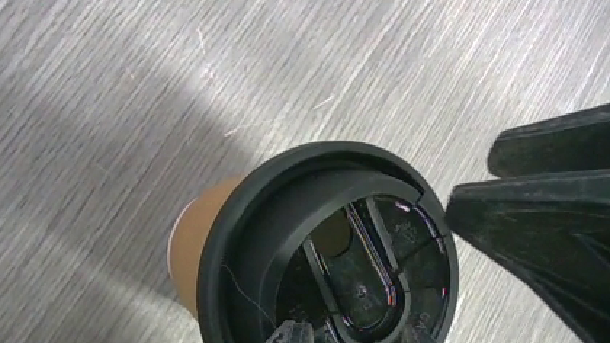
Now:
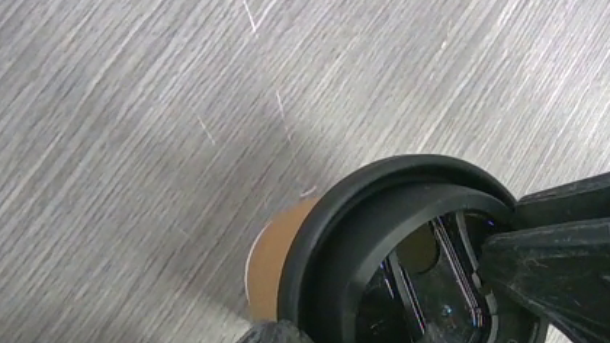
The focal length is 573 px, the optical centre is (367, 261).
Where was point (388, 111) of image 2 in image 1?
[312, 52]
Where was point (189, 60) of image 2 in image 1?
out of view
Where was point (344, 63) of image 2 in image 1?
[267, 1]
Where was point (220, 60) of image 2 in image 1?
out of view
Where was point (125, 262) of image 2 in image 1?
[42, 198]
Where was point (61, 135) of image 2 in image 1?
out of view
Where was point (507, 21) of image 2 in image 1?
out of view
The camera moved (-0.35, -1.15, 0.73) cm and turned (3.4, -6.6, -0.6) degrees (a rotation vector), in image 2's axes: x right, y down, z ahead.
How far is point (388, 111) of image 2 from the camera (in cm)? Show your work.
Match in image 1: (312, 52)
Lens distortion: small
With the camera's turn undone = (312, 52) rotated by (-3.4, 6.6, 0.6) degrees = (381, 90)
Disparity in y = 90 − 111 = -21 px
Pixels from centre = 90 − 261 = -171 px
Depth = (focal length × move down − pixels from centre × move ahead) / disparity = (573 × (-1.15) − (-171) × 0.73) / (-21) = (-658.95 − (-124.83)) / (-21) = -534.12 / (-21) = 25.4 cm
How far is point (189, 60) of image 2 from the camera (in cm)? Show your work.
Match in image 1: out of view, so can't triangulate
Depth by eye ≈ 21.7 cm
